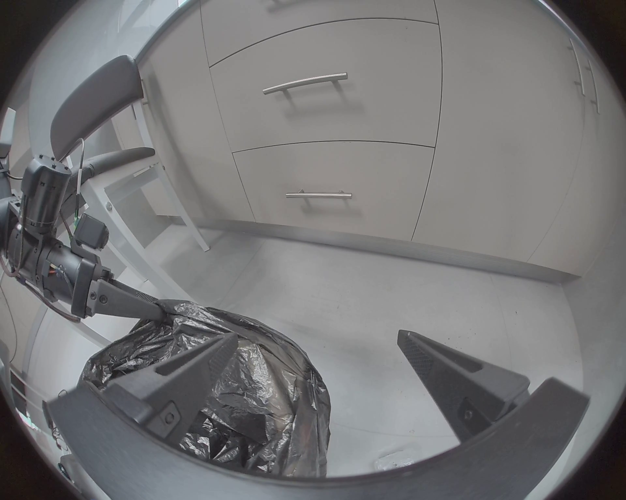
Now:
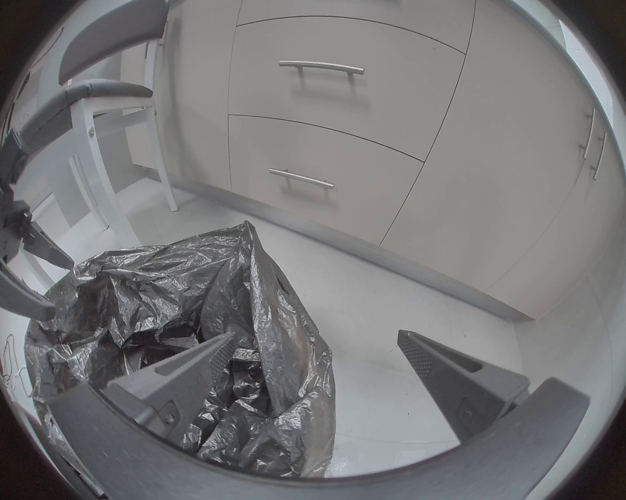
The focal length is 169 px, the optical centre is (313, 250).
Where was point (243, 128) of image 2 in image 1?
[249, 162]
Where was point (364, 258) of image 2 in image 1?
[398, 255]
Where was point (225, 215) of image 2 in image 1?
[255, 244]
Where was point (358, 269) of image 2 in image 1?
[395, 267]
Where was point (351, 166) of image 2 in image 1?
[363, 171]
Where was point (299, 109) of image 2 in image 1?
[297, 130]
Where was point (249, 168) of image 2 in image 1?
[266, 197]
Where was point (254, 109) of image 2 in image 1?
[254, 141]
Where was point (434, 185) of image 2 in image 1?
[451, 167]
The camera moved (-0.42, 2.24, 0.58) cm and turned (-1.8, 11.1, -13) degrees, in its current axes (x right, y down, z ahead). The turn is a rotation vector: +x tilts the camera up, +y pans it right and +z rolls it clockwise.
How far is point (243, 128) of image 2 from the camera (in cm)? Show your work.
In image 1: (249, 162)
Lens distortion: too large to triangulate
Depth ≈ 33.7 cm
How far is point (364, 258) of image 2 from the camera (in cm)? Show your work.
In image 1: (398, 255)
Lens distortion: small
Without the rotation = (398, 255) rotated by (1.8, -11.1, 13) degrees = (358, 264)
Disparity in x = 358 − 364 = -6 px, too small to triangulate
Depth ≈ 54.6 cm
